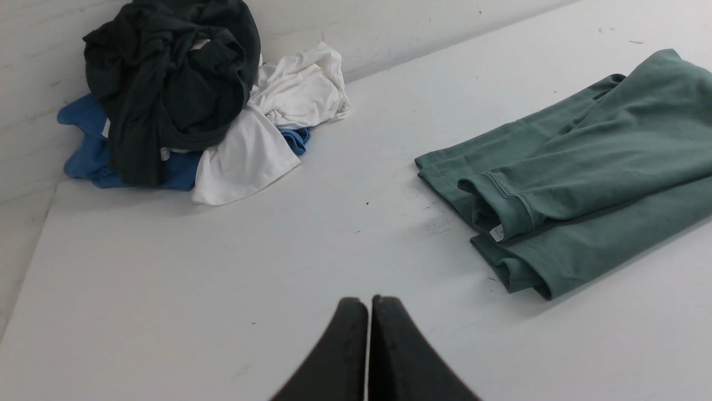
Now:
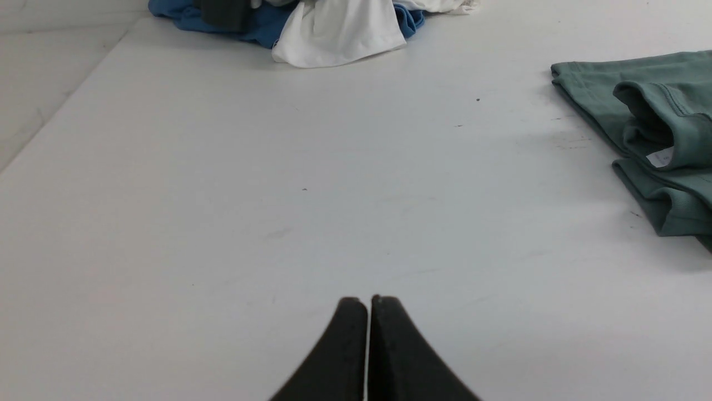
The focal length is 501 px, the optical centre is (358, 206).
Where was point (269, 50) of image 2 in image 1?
[189, 193]
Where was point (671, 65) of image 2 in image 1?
[499, 140]
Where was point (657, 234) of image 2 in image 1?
[508, 291]
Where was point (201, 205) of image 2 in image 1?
[171, 361]
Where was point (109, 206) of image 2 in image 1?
[94, 384]
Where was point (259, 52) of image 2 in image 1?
[180, 196]
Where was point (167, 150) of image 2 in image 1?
[127, 315]
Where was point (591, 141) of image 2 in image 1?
[453, 222]
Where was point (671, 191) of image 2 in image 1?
[506, 261]
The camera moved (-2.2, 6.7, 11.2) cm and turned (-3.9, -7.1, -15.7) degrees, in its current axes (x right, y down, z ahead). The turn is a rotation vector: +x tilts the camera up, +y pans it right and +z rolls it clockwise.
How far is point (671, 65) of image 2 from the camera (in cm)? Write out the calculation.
Same point in image 1: (499, 140)
Lens distortion: small
Without the rotation = (499, 140) rotated by (3.9, 7.1, 15.7) degrees = (588, 153)
Parallax in y = 153 - 65 = 88 px
Pixels from centre = 153 - 206 = -53 px
Depth = (focal length * move down - pixels from centre * move ahead) / parallax = (501 * 6.7 - (-53) * 11.2) / 88 = (3356.7 - (-593.6)) / 88 = 3950.3 / 88 = 44.9 cm
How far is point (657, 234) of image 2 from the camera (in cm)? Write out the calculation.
Same point in image 1: (508, 291)
Lens distortion: small
Without the rotation = (508, 291) rotated by (3.9, 7.1, 15.7) degrees = (550, 307)
Parallax in x = 550 - 657 = -107 px
Pixels from centre = 550 - 358 = 192 px
Depth = (focal length * move right - pixels from centre * move ahead) / parallax = (501 * (-2.2) - 192 * 11.2) / (-107) = (-1102.2 - 2150.4) / (-107) = -3252.6 / (-107) = 30.4 cm
